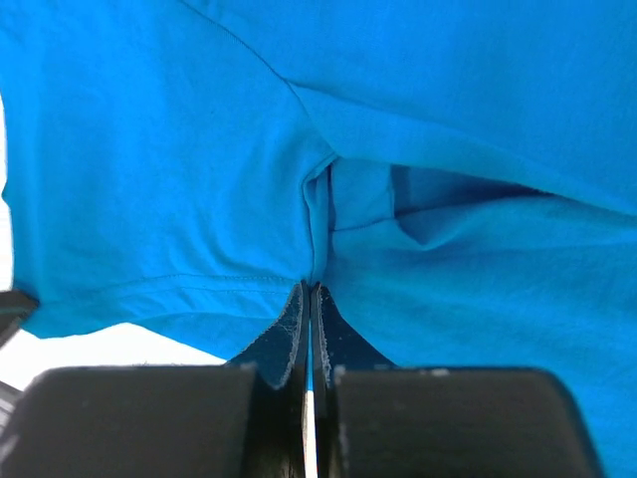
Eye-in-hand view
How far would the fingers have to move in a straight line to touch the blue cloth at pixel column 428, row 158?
~6.7 centimetres
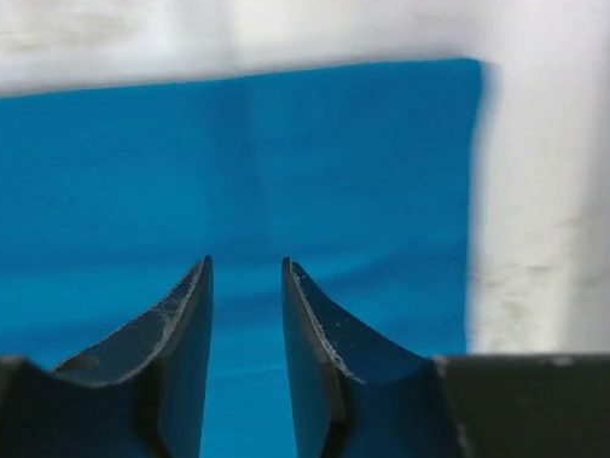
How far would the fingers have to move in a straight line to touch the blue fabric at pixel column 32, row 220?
~8.4 centimetres
